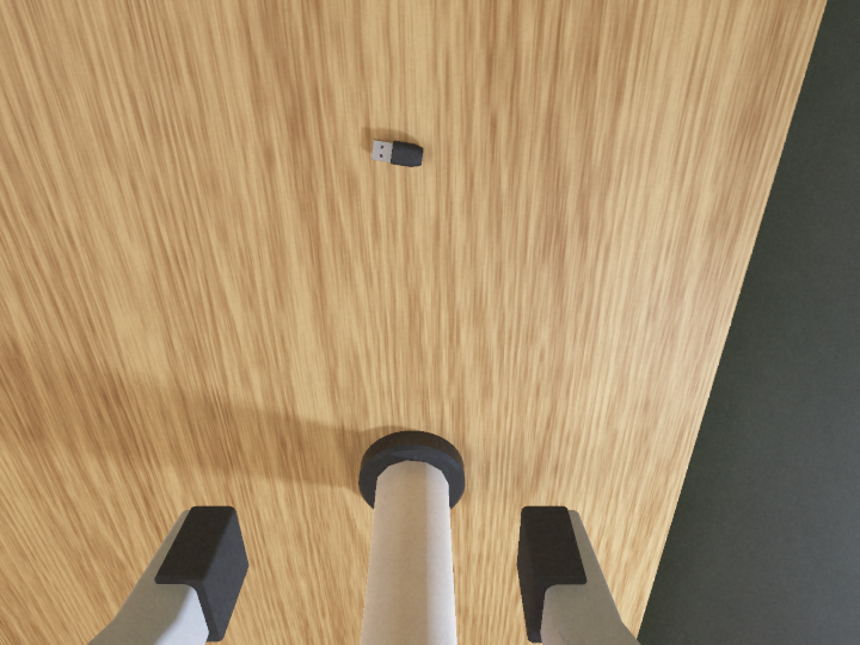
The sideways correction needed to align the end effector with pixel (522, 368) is seventy-eight millimetres to the right.
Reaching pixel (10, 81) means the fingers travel two hundred thirty-eight millimetres to the left, sixty-three millimetres up and two hundred seventy-one millimetres forward.
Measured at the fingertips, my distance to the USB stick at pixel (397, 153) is two hundred seventy millimetres.
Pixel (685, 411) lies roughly four hundred nine millimetres from the fingertips.
